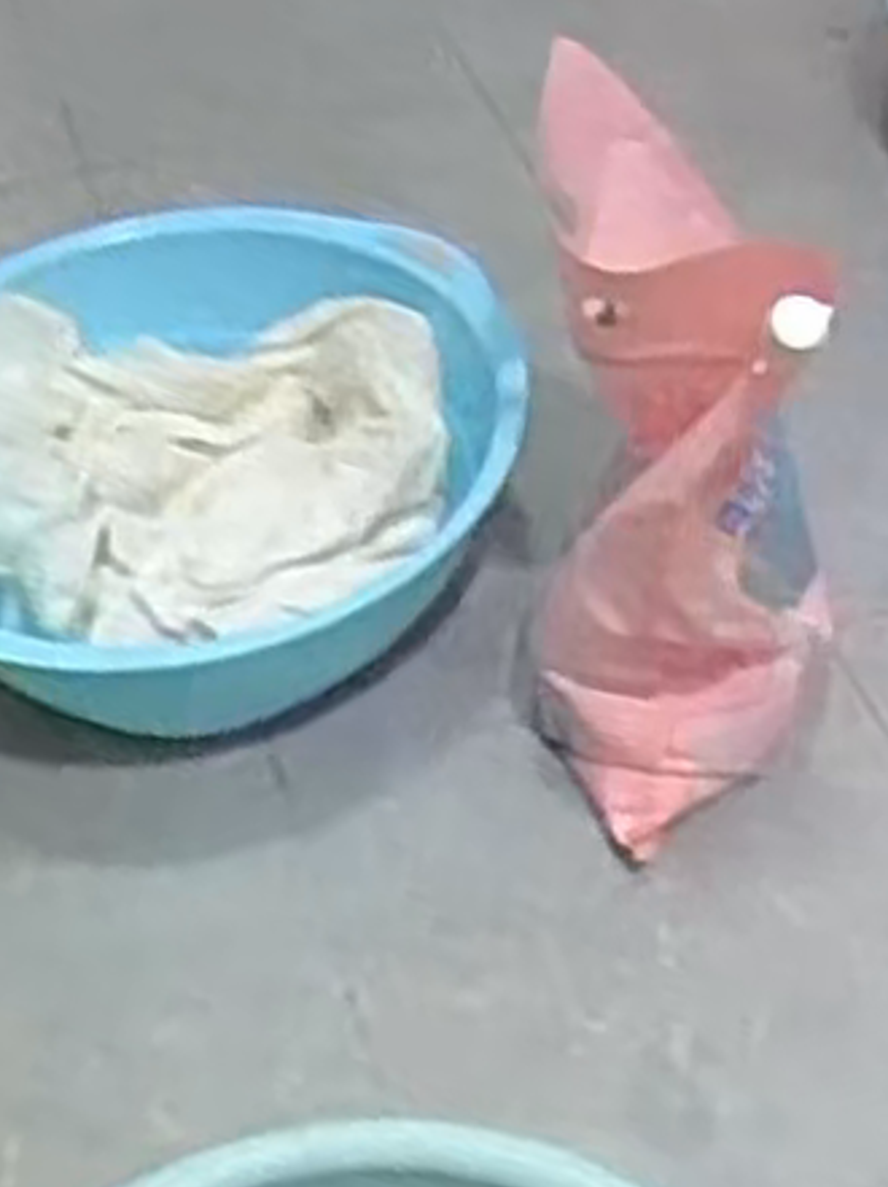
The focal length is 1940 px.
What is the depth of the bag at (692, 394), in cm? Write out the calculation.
Endpoints: (640, 97), (630, 862)
Physical span ≈ 37.0 cm
Span in the image = √((640 - 630)² + (862 - 97)²) = 765 px
Depth = focal length · physical span / span in the image = 1940 · 37.0 / 765 = 93.8 cm
